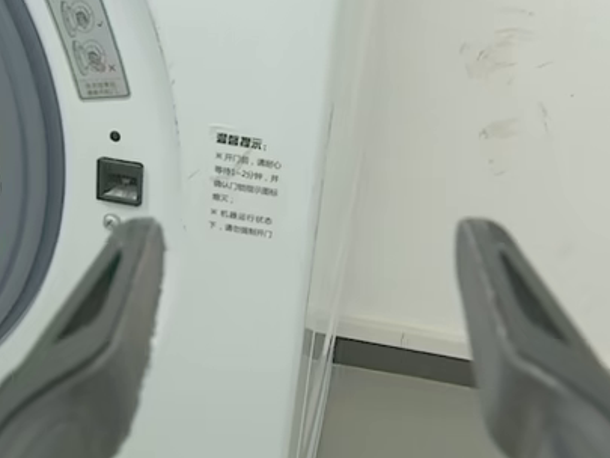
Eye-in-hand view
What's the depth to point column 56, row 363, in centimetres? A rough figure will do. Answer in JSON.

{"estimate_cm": 8}

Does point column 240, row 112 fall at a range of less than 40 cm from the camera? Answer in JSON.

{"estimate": true}

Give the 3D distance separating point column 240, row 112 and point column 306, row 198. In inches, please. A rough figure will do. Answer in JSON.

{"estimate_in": 2}

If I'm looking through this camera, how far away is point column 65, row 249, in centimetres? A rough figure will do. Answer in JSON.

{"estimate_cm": 38}

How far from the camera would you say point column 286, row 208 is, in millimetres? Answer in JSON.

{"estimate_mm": 330}

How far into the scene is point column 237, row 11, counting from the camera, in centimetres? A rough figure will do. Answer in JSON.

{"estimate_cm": 30}

